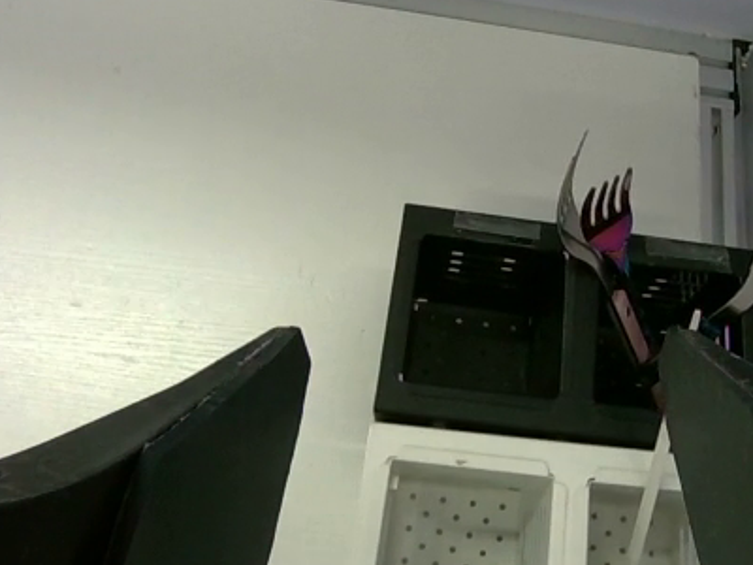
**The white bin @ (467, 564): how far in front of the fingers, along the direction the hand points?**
approx. 5.2 cm

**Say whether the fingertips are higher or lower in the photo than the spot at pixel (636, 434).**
higher

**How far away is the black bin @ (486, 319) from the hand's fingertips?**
approx. 32.2 cm

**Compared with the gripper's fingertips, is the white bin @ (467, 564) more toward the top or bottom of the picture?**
bottom

